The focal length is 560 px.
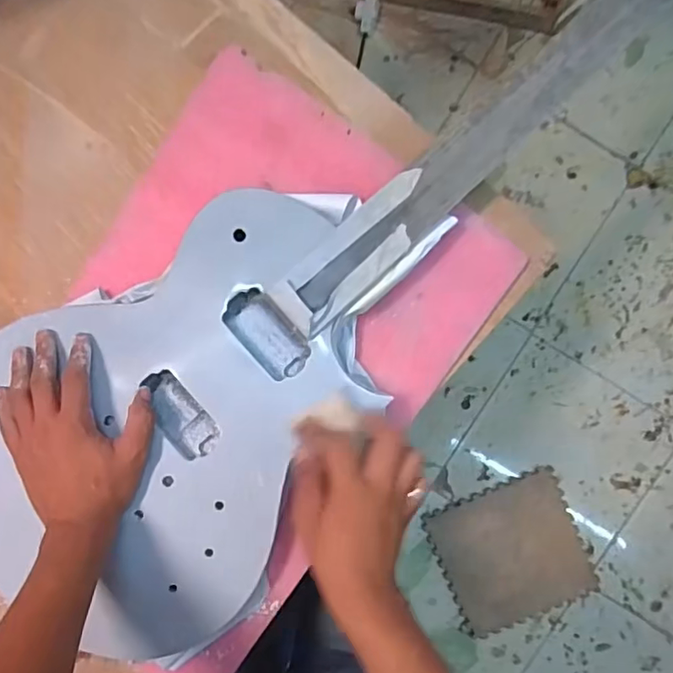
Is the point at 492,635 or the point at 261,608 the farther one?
the point at 492,635

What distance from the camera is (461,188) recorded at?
0.513 meters

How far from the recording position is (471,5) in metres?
1.322

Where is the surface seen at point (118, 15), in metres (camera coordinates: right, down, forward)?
(-0.207, -0.291, 0.538)

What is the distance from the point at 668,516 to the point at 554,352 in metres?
0.433

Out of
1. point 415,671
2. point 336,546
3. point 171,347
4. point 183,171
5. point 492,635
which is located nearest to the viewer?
point 415,671

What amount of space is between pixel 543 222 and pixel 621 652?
94.4 centimetres

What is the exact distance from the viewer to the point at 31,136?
1.702ft

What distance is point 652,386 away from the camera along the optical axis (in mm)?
1323

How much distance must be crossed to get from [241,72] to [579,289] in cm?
99.9

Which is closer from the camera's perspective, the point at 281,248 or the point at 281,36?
the point at 281,248

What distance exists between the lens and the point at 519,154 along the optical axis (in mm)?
1326

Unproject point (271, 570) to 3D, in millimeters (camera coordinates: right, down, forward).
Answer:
(-65, 225, 507)

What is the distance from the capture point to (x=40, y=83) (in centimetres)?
52.0

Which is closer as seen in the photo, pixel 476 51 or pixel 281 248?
pixel 281 248

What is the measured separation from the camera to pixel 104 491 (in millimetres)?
414

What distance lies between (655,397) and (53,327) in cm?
126.4

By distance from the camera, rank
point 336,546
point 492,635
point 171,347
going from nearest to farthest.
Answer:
point 336,546, point 171,347, point 492,635

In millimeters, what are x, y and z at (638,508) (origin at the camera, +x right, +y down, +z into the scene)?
(636, 385, 1301)

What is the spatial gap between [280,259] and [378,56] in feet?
3.152

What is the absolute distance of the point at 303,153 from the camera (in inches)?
21.27

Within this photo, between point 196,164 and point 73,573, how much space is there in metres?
0.371

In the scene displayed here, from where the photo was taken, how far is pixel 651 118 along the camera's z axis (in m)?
1.346
